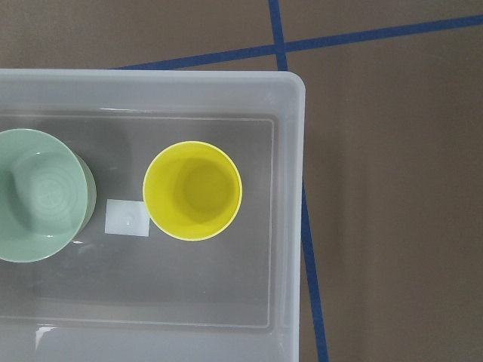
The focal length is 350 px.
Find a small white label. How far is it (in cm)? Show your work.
Location: (127, 219)
Endpoints: (126, 234), (128, 200)
Size in pixels = sqrt((128 - 126)^2 + (234 - 200)^2) = 34 px
Real size: about 3.4 cm
Depth = focal length * real size / size in pixels = 350 * 3.4 / 34 = 35.0 cm
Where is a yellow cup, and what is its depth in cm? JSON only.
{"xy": [193, 190], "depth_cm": 34.7}
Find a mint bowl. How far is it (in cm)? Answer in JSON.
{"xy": [38, 194], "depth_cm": 35.7}
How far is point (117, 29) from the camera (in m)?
0.358
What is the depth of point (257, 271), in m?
0.349
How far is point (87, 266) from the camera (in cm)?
35.6
